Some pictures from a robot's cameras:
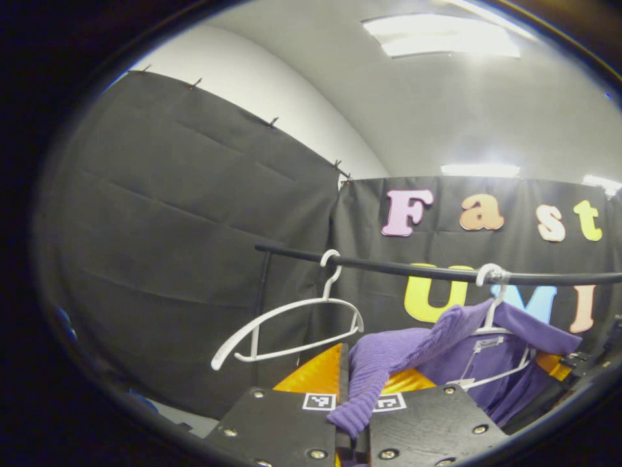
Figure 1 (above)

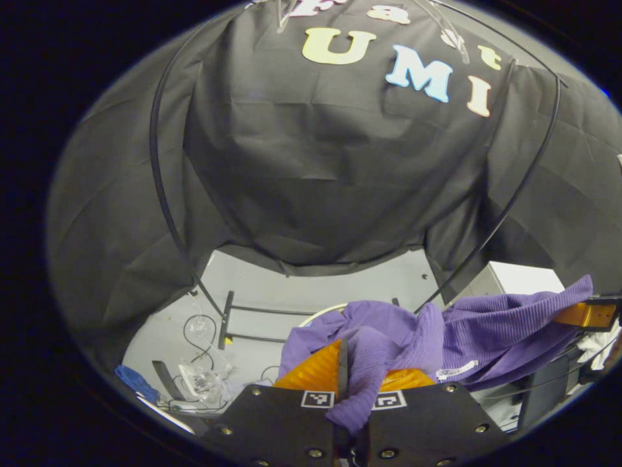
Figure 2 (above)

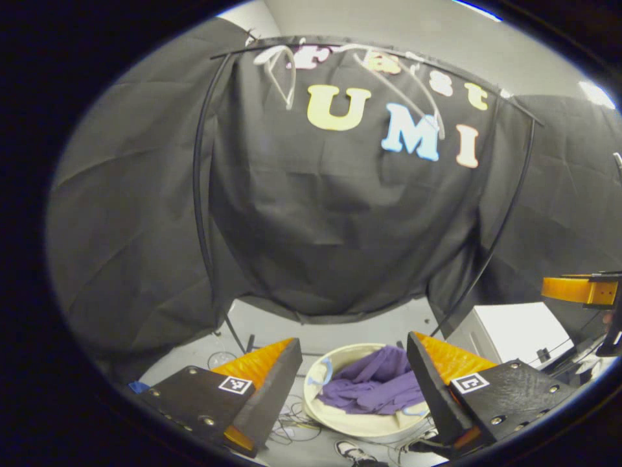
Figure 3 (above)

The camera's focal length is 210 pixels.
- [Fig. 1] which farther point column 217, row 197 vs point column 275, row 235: point column 275, row 235
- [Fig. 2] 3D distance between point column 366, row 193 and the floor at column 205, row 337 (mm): 1070
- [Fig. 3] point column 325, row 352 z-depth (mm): 936
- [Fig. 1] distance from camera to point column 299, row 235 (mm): 1274
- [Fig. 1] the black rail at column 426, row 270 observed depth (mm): 250
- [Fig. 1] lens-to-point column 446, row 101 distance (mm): 1481
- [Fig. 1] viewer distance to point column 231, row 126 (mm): 967
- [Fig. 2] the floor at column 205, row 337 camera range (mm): 714
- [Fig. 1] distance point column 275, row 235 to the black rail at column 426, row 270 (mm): 968
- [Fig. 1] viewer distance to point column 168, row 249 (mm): 719
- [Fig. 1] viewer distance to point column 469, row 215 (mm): 887
